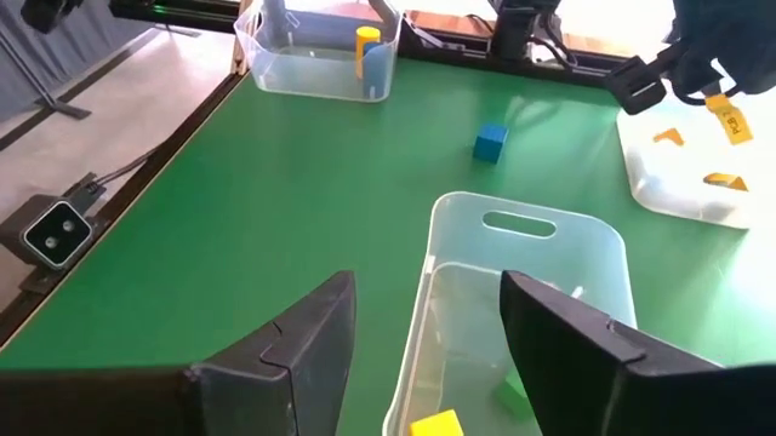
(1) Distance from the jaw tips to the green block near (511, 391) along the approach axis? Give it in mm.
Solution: 106
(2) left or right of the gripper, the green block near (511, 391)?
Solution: right
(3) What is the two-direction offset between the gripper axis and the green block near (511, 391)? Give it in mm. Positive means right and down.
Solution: 64, 141
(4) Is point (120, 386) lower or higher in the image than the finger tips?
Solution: lower
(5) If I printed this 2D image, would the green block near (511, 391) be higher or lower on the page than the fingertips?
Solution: lower
